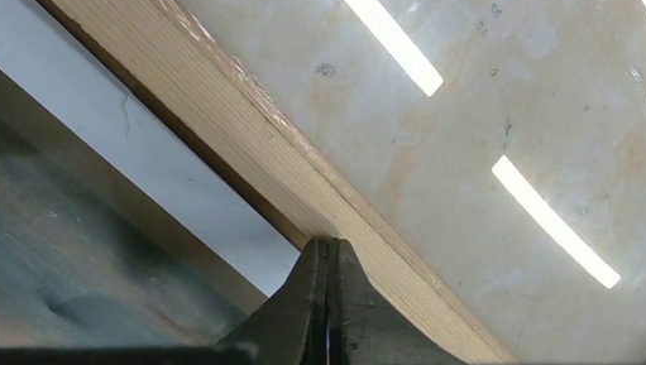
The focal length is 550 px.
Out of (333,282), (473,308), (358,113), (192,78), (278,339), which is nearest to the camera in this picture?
(278,339)

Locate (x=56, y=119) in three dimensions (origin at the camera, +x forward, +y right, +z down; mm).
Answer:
(132, -65, -15)

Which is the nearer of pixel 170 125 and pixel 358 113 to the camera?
pixel 170 125

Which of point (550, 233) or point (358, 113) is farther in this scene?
point (550, 233)

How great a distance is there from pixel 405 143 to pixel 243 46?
59mm

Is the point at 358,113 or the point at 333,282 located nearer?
the point at 333,282

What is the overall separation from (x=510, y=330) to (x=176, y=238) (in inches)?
5.36

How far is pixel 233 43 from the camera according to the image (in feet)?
0.473

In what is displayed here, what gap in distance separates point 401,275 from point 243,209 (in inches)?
2.14

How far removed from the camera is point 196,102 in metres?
0.138

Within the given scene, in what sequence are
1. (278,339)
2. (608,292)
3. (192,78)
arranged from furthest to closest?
(608,292) > (192,78) > (278,339)

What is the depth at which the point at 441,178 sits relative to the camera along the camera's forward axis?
0.180 metres

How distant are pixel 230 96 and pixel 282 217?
0.038 m

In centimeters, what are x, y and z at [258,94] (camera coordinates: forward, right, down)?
(14.8, -1.7, -2.4)

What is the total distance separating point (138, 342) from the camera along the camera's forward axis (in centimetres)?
15.8

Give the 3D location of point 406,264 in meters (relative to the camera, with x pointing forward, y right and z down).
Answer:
(0.172, 0.026, 0.026)

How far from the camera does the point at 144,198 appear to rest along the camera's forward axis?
5.71 inches

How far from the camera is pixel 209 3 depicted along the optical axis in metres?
0.139

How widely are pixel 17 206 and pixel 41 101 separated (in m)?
0.027

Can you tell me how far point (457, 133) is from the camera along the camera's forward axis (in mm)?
177

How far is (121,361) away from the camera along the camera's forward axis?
0.109 ft

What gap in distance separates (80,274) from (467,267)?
12.7cm

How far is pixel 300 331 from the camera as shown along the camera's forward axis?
0.280 ft
